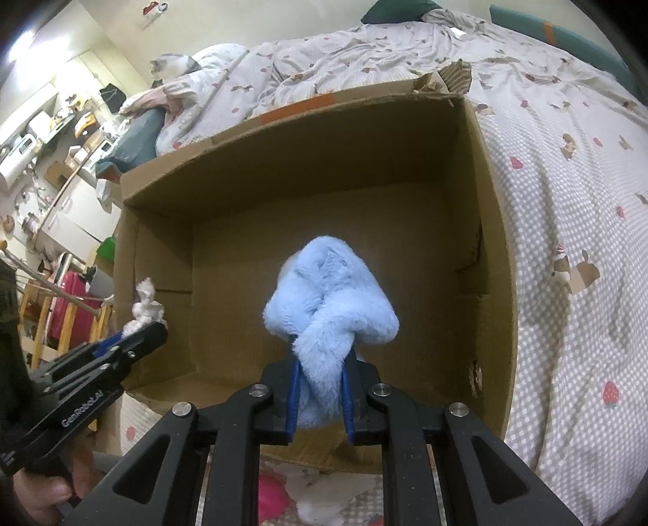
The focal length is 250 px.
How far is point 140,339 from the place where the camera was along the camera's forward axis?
5.45 inches

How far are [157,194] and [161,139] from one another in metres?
0.46

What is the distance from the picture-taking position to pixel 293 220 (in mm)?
226

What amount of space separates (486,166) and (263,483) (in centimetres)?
26.6

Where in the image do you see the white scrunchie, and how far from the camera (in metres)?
(146,308), 0.159 metres

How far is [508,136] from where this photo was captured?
207mm

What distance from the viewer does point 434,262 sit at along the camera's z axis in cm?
18.1

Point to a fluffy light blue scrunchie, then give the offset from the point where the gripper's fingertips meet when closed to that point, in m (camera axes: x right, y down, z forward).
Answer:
(328, 295), offset (0.002, -0.029, -0.014)

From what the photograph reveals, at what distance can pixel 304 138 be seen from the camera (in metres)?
0.13

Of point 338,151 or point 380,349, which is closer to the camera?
point 338,151

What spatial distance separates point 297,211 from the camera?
8.85 inches

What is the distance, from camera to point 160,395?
16.9 centimetres

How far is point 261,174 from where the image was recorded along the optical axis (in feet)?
0.57

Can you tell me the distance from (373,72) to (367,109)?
0.56 metres

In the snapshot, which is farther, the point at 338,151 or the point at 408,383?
the point at 408,383

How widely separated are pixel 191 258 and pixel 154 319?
0.12 meters

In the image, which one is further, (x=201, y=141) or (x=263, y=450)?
(x=201, y=141)

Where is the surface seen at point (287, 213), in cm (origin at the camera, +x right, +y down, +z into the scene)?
(-3.3, -6.4, 22.8)

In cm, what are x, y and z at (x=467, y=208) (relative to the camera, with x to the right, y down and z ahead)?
(8.7, -4.3, 12.5)
